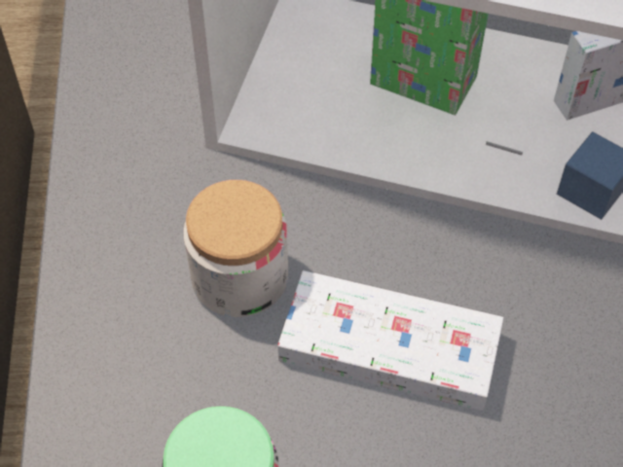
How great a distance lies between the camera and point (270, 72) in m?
1.14

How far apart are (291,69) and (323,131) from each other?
8.7 centimetres

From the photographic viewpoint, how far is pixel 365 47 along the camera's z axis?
1157 millimetres

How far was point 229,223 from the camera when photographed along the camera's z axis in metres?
0.93

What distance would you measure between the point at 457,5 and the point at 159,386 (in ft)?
1.30

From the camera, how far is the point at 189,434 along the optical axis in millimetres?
781

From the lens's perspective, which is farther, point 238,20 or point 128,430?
point 238,20

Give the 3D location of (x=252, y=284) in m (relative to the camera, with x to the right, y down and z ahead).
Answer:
(-0.049, 0.043, 0.947)

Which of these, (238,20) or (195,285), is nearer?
(195,285)

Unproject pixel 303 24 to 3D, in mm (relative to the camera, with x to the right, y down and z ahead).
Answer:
(-9, -217, 1175)

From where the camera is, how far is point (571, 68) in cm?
105.8

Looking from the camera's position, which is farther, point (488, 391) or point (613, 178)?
point (613, 178)

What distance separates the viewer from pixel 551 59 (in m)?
1.15

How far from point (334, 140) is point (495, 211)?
0.17 metres

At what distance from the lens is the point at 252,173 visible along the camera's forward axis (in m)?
1.08

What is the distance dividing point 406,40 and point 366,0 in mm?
176

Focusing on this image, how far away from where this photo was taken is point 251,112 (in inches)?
43.64
